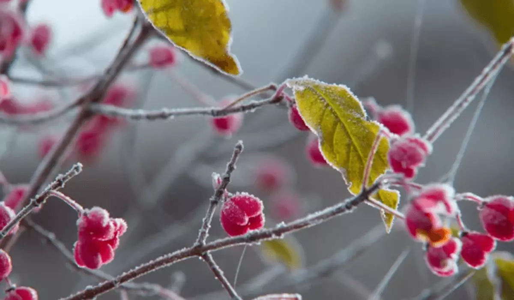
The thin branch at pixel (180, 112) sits 23.9cm from the camera.
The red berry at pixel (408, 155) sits 20.6cm from the camera.
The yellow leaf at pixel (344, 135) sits 21.7cm from the camera.
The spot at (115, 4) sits 26.3cm from the camera.
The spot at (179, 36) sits 21.0cm from the camera.
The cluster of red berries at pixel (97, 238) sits 21.1cm from the camera.
